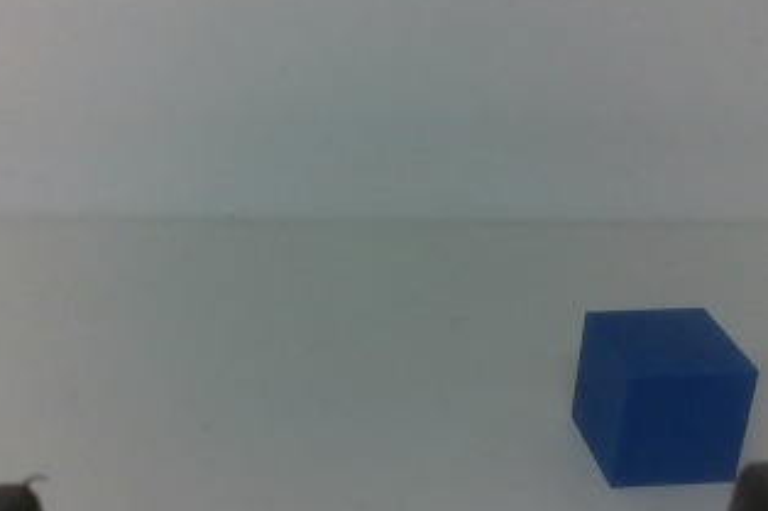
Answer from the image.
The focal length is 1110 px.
**What does the blue cube measure across (inches)?**
2.8

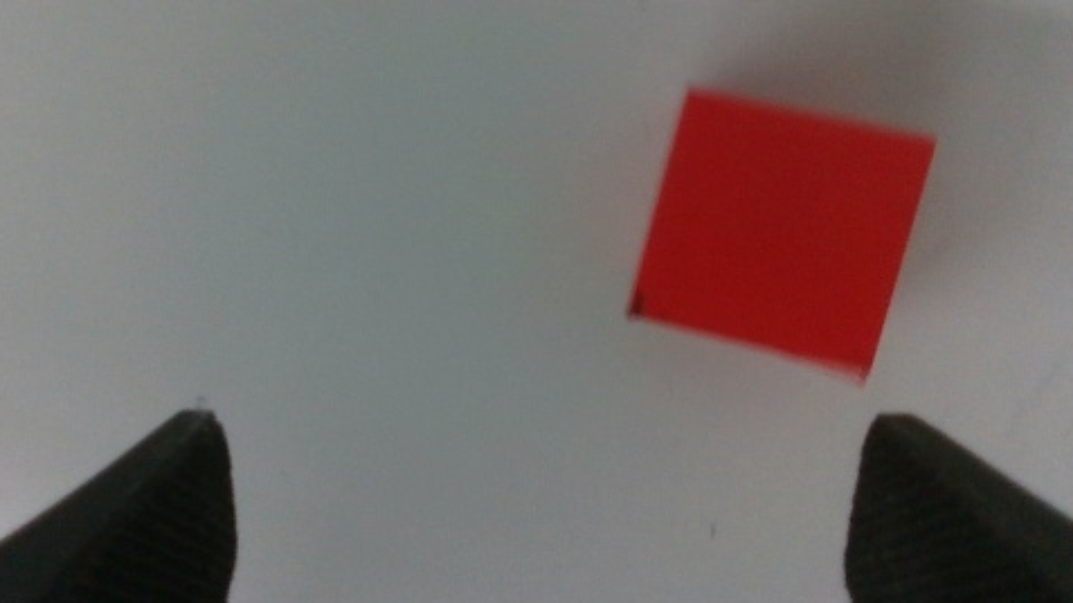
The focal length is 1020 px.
**What does the red cube measure across (inches)?**
1.9

